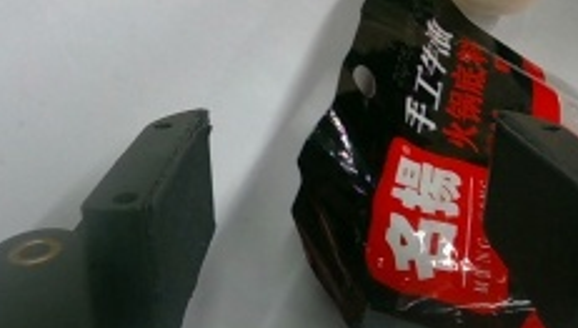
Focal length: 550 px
Q1. how far is it the point at <78, 21> to the packet at <436, 241>
(Unit: inches) Round it. Write numbers in words.
A1. Four inches

Q2. Compute the depth of the packet at <436, 241> in camera coordinates. (Unit: inches) Round it. Write numbers in words.
A2. Five inches

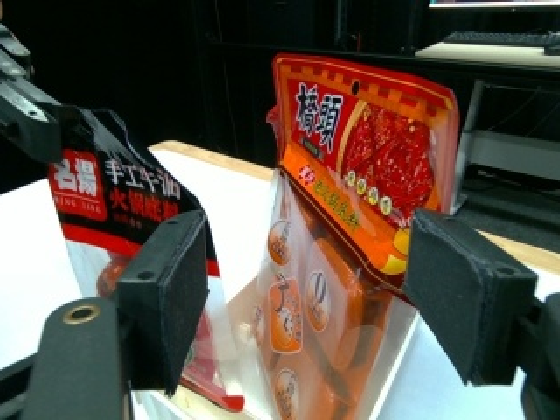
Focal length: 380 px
Q3. how far is it the point at <308, 244> to the dark sachet at <119, 198>
(Unit: inches) Round it. Write numbers in words.
A3. Five inches

Q4. Compute the depth of the point at <308, 244> in camera coordinates. (Unit: inches) Round it. Write numbers in words.
A4. Nine inches

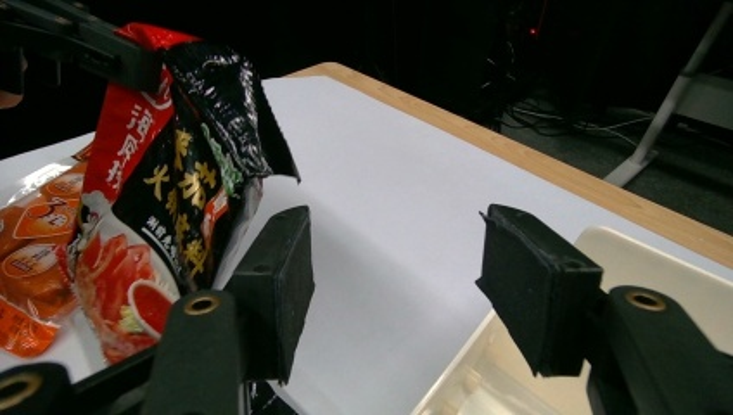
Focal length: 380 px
Q5. how far is it the point at <682, 94> to the black-and-red packet at <185, 173>
(Unit: inches) Round it. Write numbers in words.
A5. Sixty-five inches

Q6. Compute the depth of the black-and-red packet at <185, 173> in camera coordinates. (Unit: inches) Round it. Write numbers in words.
A6. Seven inches

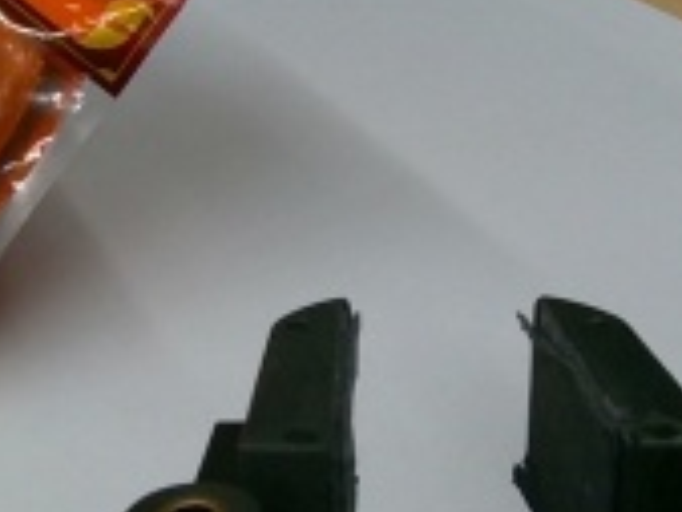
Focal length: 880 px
Q7. how far is it the white sheet at <486, 131> to the point at <421, 86>
(Unit: inches) Round it. Write numbers in words.
A7. Two inches

Q8. Compute the depth of the point at <421, 86> in camera coordinates. (Unit: inches) Round it. Write numbers in words.
A8. Eighteen inches

